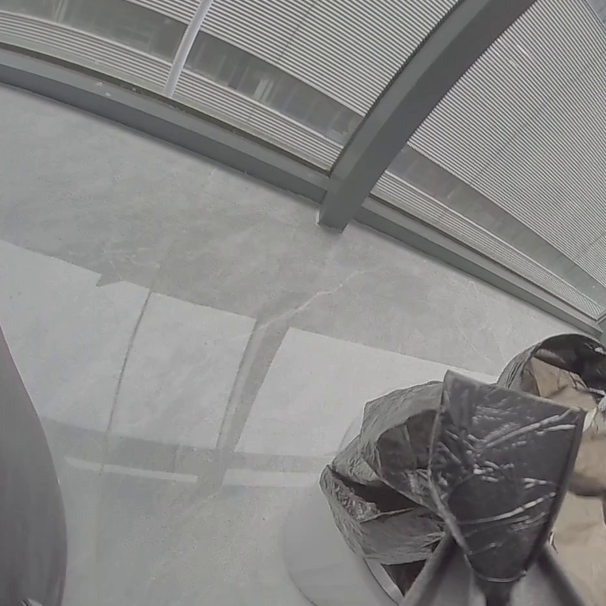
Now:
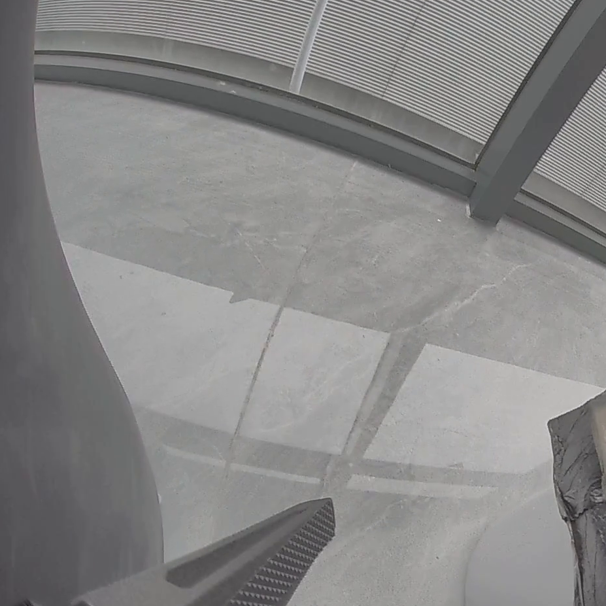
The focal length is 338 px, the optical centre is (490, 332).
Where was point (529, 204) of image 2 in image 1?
[377, 210]
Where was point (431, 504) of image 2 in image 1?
[259, 479]
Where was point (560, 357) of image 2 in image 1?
[385, 356]
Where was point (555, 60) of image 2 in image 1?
[406, 83]
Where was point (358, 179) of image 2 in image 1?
[214, 188]
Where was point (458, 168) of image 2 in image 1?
[311, 175]
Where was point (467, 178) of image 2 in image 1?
[317, 186]
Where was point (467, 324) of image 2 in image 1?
[298, 329]
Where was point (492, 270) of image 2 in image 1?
[330, 277]
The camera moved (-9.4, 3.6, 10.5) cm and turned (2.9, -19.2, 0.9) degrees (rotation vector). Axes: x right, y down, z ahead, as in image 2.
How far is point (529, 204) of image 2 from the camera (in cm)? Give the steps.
Match in image 1: (377, 210)
Lens distortion: too large to triangulate
Depth by eye ~ 74.9 cm
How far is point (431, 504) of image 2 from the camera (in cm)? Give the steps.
Match in image 1: (259, 479)
Lens distortion: too large to triangulate
Depth by eye ~ 29.5 cm
